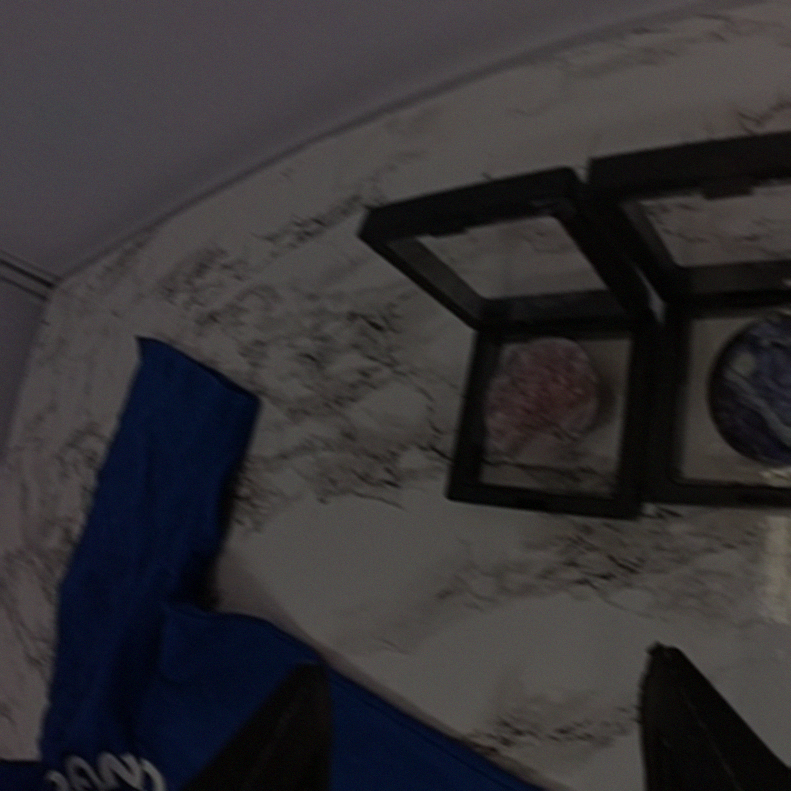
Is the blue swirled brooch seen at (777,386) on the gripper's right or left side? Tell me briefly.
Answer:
The blue swirled brooch seen at (777,386)? right.
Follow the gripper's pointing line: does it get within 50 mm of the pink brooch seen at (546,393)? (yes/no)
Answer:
Yes
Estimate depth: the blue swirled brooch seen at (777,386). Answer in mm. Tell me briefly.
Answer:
Somewhere near 162 mm.
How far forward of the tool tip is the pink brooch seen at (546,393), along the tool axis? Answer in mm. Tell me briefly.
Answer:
118 mm or so.
